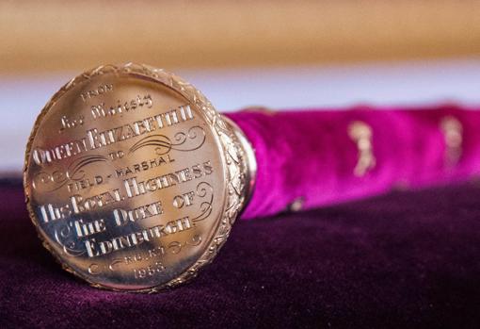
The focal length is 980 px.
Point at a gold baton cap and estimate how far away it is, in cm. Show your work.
Pixel: (135, 178)
Edge pixels: (52, 97), (214, 255)
Size in the image = √((214 − 52)² + (255 − 97)²) = 226 px
True size ≈ 4.8 cm
Depth = focal length × true size / size in the image = 980 × 4.8 / 226 = 20.8 cm
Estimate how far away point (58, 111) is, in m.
0.211
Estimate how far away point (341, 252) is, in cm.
23.2
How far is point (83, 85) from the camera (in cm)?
21.0
